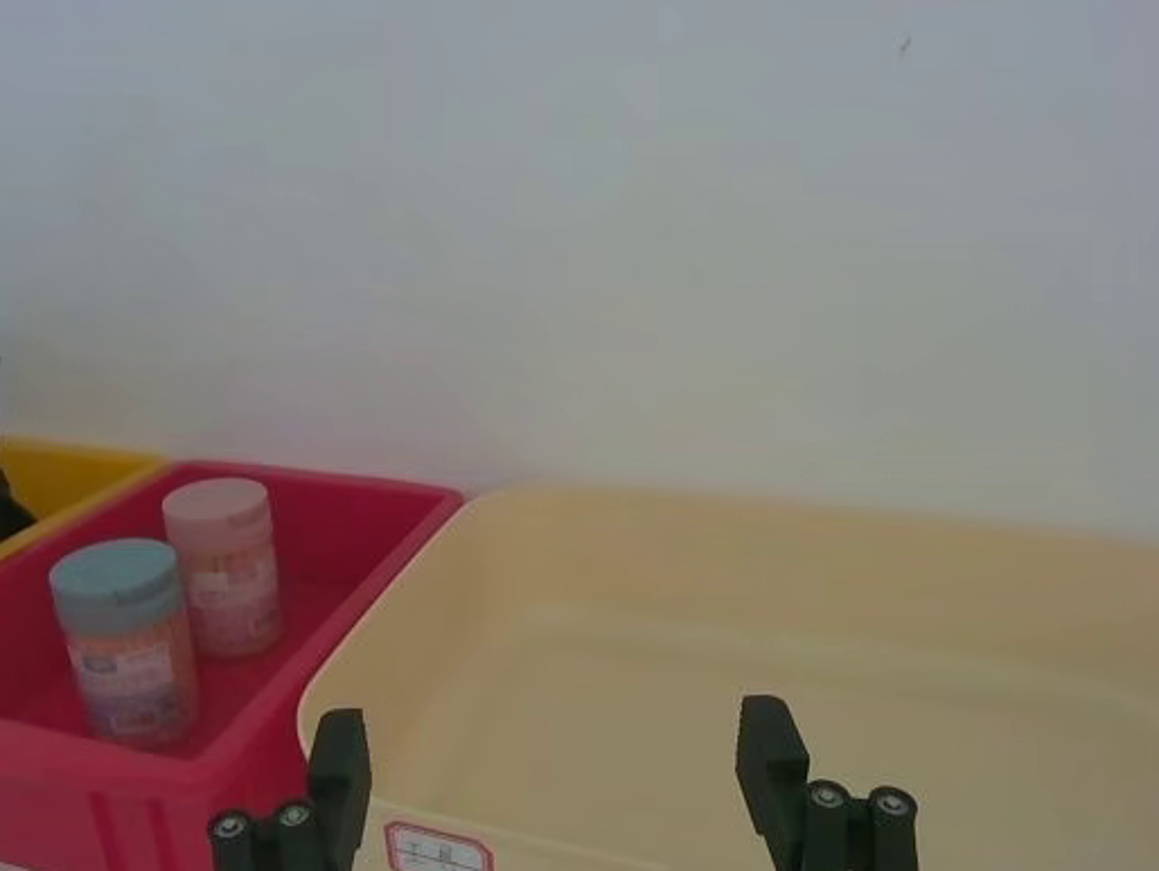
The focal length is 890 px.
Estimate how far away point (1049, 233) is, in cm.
34.1
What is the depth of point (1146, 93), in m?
0.311
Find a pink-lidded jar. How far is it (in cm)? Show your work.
Position in the image: (215, 520)
Endpoints: (210, 479), (245, 653)
Size in the image = sqrt((245 - 210)^2 + (653 - 479)^2) = 177 px
Real size ≈ 8.9 cm
Distance from the camera = focal length * real size / size in the image = 890 * 8.9 / 177 = 44.8 cm
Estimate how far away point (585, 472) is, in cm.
46.1
